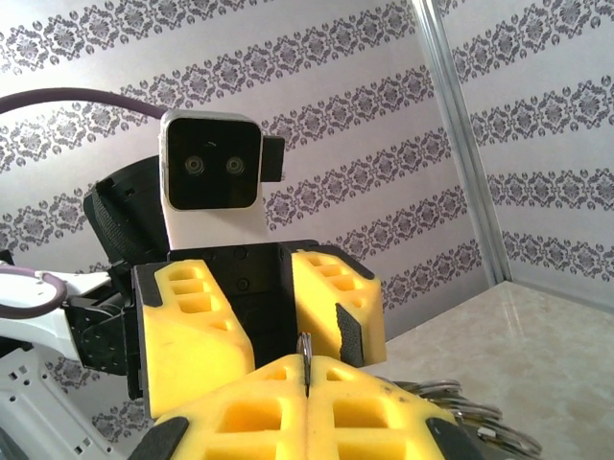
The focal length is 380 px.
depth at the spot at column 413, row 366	26.7 inches
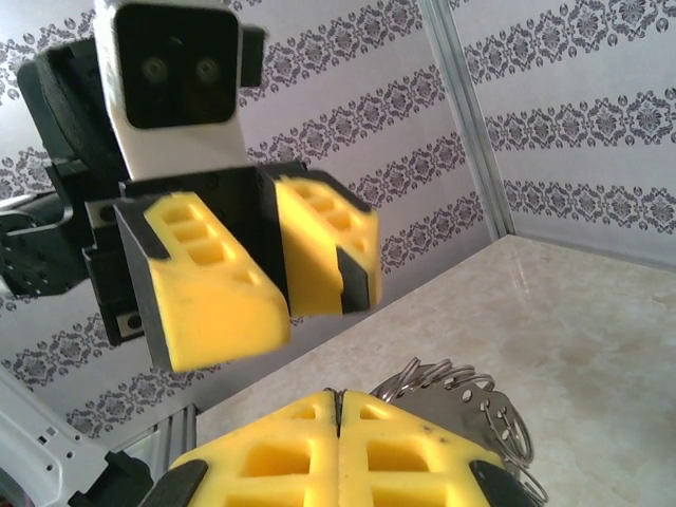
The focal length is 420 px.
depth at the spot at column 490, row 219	35.3 inches
